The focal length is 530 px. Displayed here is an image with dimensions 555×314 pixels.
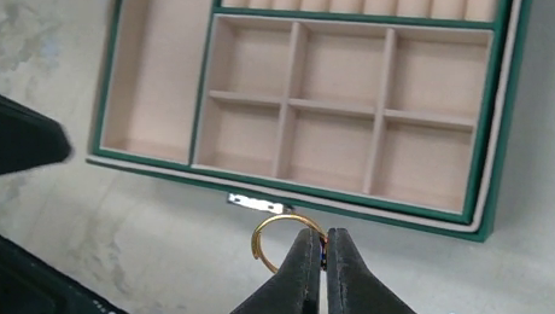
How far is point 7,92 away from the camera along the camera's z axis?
434 millimetres

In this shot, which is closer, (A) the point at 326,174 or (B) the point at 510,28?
(B) the point at 510,28

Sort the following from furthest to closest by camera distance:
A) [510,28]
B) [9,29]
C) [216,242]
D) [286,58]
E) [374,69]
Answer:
[9,29] > [216,242] > [286,58] > [374,69] > [510,28]

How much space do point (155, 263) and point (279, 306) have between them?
0.290 m

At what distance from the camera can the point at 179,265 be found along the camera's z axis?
354 mm

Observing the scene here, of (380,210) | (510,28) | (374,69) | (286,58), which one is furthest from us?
(286,58)

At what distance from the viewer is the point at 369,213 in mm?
237

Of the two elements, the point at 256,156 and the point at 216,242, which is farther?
the point at 216,242

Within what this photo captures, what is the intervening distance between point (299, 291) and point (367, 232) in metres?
0.210

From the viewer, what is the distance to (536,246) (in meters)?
0.259

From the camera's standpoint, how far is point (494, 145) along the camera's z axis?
21.5cm

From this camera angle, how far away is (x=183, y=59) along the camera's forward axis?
31.4 centimetres

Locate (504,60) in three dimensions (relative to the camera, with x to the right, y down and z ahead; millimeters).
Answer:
(97, -41, 216)

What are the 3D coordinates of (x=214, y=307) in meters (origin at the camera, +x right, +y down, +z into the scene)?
(-0.040, 0.097, 0.340)

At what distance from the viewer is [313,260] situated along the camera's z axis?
0.379ft

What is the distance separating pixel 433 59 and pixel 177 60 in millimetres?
149

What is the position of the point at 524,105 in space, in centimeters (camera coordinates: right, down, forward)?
(13.1, -2.7, 26.8)

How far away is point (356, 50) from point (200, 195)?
0.482ft

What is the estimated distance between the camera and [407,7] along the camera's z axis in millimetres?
244

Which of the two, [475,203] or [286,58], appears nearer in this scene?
[475,203]

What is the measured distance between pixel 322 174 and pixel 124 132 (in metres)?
0.128

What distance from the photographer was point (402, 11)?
24.6 cm

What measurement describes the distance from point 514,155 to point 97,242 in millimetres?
287
